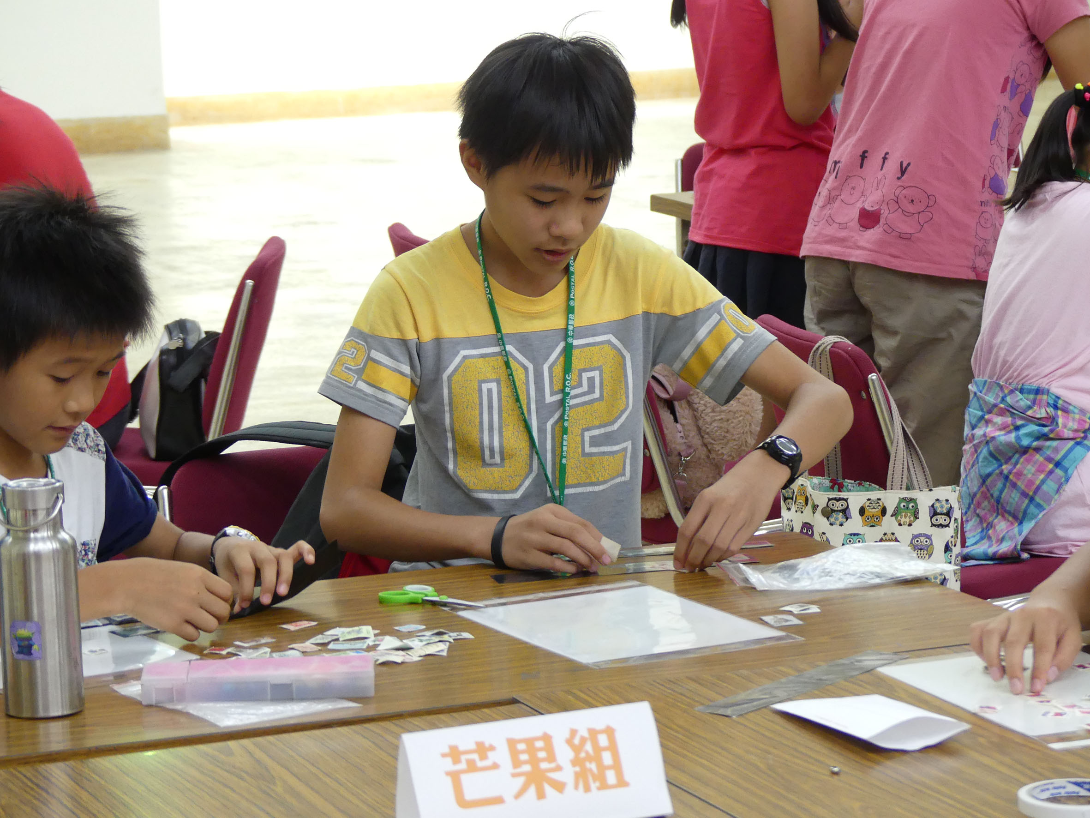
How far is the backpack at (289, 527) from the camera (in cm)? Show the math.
Edge pixels: (160, 480), (407, 479)
True size across the line of sight ≈ 30.9 cm
Size in the image = √((407 - 160)² + (480 - 479)²) = 247 px
Focal length ≈ 2580 px
Distance from the camera = focal length · true size / size in the image = 2580 · 30.9 / 247 = 322.8 cm
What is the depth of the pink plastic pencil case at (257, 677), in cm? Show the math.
Edge pixels: (141, 683), (374, 675)
True size across the line of sight ≈ 20.9 cm
Size in the image = √((374 - 141)² + (683 - 675)²) = 233 px
Distance from the camera = focal length · true size / size in the image = 2580 · 20.9 / 233 = 231.4 cm
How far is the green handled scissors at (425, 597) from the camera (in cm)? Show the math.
Edge pixels: (378, 599), (484, 605)
True size across the line of sight ≈ 10.7 cm
Size in the image = √((484 - 378)² + (605 - 599)²) = 106 px
Distance from the camera = focal length · true size / size in the image = 2580 · 10.7 / 106 = 260.4 cm
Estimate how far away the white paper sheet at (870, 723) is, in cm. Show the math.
Edge pixels: (771, 707), (969, 727)
True size across the line of sight ≈ 16.9 cm
Size in the image = √((969 - 771)² + (727 - 707)²) = 199 px
Distance from the camera = focal length · true size / size in the image = 2580 · 16.9 / 199 = 219.1 cm
